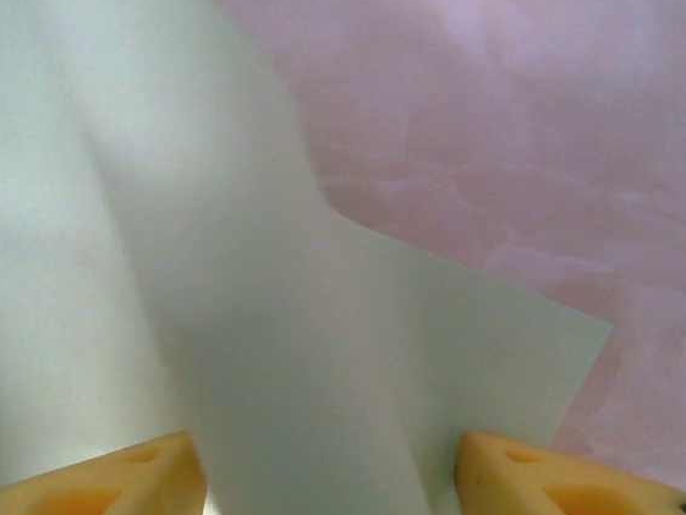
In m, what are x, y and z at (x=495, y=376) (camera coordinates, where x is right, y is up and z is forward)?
(0.027, -0.021, 0.086)

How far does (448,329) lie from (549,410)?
0.081 feet

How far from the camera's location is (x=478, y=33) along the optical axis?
8.0cm

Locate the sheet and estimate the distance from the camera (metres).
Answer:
(257, 343), 0.086 metres

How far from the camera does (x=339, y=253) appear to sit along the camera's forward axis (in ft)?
0.276

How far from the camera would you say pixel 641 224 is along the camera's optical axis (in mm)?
83

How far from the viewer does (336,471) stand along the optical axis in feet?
0.287

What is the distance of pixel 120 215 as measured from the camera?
0.087 m

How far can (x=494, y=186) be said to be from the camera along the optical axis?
8.4 centimetres

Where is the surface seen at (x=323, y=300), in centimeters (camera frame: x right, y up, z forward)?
(-0.3, -0.8, 8.4)

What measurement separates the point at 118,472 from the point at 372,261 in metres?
0.053

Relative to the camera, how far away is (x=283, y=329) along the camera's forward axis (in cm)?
8.5

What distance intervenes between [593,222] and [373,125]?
0.135 feet

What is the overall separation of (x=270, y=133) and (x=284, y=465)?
0.060 metres

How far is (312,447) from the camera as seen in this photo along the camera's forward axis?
0.286 feet
